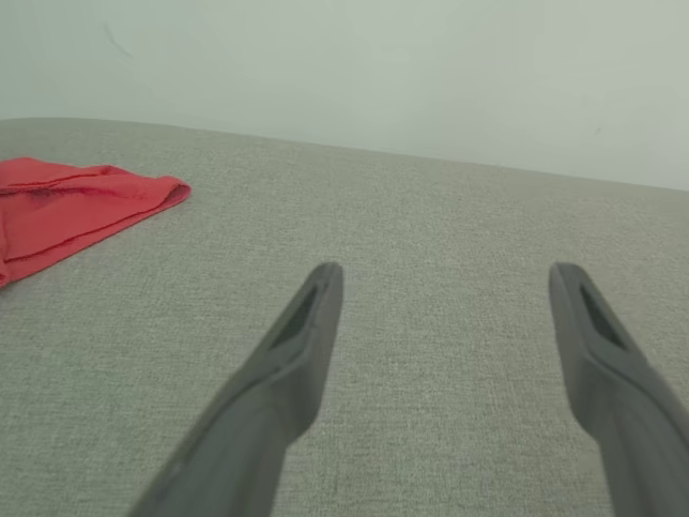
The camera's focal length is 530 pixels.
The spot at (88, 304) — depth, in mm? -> Approximately 286 mm.
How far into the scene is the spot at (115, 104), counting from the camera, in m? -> Approximately 0.623 m.
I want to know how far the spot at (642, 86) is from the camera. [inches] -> Approximately 22.7 in.
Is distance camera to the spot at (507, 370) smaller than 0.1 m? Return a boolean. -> False
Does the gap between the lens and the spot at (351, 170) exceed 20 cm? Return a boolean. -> True
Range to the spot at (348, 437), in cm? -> Approximately 23.4 cm.
